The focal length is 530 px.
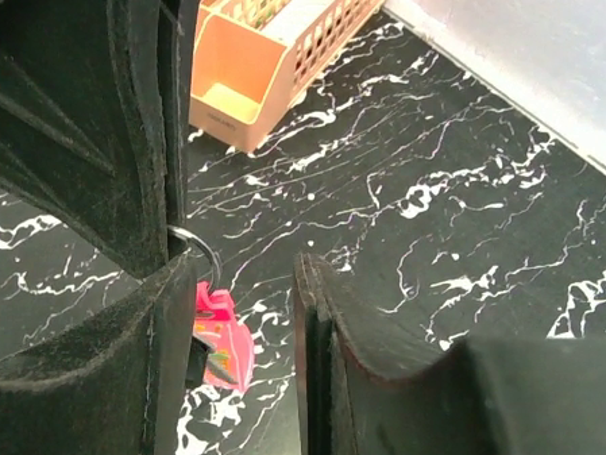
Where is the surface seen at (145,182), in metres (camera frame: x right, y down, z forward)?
(-0.038, -0.011, 0.126)

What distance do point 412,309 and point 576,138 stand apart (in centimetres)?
27.8

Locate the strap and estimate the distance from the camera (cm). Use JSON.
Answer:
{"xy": [227, 340], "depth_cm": 18.1}

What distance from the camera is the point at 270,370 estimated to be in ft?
1.304

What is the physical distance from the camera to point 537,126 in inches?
22.17

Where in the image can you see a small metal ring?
(203, 247)

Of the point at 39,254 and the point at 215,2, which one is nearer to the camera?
the point at 39,254

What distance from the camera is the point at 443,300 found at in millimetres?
445

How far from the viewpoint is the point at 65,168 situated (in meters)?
0.128

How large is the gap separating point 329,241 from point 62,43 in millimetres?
366

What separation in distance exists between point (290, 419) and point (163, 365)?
0.305 m

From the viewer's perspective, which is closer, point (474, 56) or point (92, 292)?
point (92, 292)

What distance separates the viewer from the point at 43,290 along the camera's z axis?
40.8 centimetres

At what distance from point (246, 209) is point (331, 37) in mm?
215

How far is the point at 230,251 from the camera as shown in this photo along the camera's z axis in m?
0.446

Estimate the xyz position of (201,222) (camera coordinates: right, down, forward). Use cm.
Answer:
(-8.8, -0.5, 45.8)

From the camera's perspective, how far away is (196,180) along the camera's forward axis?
479mm

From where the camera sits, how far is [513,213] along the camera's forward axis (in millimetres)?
499
